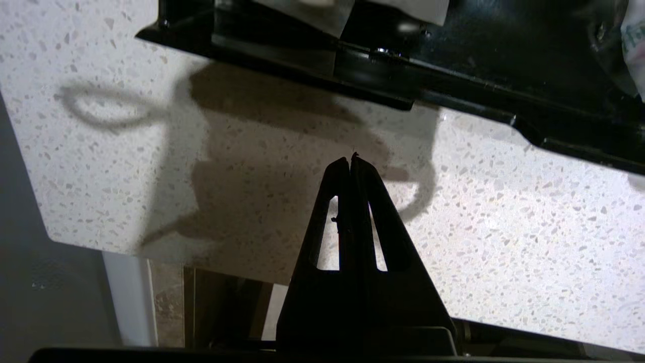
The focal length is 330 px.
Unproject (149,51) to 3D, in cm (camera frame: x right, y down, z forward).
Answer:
(-7.9, -6.1, 14.7)

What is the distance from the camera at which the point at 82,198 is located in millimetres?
195

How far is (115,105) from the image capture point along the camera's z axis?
0.161 meters

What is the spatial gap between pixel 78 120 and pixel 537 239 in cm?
26.3

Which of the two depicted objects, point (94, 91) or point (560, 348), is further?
point (560, 348)

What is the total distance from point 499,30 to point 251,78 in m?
0.108

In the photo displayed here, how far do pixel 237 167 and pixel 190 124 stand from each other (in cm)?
3.2

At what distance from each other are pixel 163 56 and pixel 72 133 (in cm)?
7.1

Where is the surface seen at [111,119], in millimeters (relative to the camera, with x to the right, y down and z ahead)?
(-108, -34, 165)

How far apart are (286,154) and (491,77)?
102mm

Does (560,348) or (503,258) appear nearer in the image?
(503,258)

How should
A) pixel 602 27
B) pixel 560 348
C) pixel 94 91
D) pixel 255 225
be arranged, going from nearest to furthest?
pixel 602 27, pixel 94 91, pixel 255 225, pixel 560 348

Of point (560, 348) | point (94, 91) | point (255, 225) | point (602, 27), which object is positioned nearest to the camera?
point (602, 27)

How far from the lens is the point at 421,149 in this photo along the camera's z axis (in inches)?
6.55

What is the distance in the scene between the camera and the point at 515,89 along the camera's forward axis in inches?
5.66

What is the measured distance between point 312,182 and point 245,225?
0.173 ft

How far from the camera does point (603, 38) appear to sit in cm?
13.1

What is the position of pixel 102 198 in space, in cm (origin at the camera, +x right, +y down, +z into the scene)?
(-13.3, 0.8, 19.4)

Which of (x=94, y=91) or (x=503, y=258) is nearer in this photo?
(x=94, y=91)

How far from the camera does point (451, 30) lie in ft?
0.440

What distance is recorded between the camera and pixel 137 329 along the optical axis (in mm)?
653

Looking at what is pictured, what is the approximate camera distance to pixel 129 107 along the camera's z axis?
16.1 cm

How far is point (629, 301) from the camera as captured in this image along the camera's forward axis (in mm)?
218
